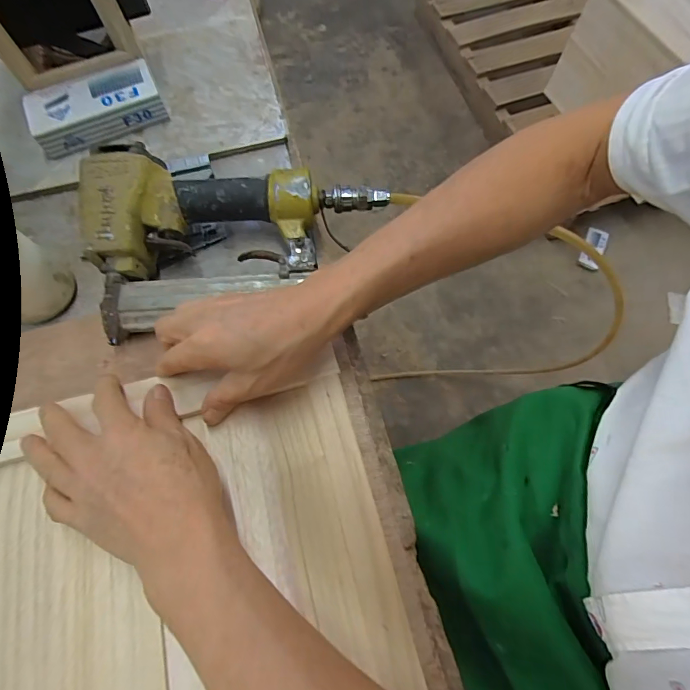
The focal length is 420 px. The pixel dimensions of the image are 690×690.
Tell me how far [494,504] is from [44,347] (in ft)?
1.254

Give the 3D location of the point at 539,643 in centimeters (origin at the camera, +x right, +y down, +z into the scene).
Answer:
(12.6, 19.2, 27.0)

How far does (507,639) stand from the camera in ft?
0.928

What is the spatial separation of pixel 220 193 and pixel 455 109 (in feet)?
4.345

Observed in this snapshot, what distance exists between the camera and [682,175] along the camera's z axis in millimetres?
222

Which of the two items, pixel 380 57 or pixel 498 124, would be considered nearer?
pixel 498 124

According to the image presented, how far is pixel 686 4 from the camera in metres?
1.026

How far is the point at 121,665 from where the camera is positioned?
0.256 metres

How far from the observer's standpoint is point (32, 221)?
414 mm

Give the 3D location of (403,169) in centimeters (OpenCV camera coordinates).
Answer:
(17.9, -54.0, 129.4)

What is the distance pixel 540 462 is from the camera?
0.339 m

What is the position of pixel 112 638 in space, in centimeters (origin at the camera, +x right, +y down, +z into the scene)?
(-14.6, 18.4, 26.2)

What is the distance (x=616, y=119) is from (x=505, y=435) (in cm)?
23.8

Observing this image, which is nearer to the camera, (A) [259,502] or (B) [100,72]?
(A) [259,502]

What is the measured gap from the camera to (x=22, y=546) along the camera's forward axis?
0.288 m

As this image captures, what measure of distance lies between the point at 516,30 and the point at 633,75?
458mm

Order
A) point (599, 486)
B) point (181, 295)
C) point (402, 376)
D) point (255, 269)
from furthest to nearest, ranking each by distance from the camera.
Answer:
point (402, 376)
point (255, 269)
point (181, 295)
point (599, 486)

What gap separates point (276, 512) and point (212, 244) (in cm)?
24.6

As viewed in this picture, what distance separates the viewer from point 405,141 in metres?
1.349

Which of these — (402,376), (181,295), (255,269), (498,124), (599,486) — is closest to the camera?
(599,486)

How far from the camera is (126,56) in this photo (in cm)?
42.8

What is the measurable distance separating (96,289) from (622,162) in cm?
41.6

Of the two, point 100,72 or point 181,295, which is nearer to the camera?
point 181,295
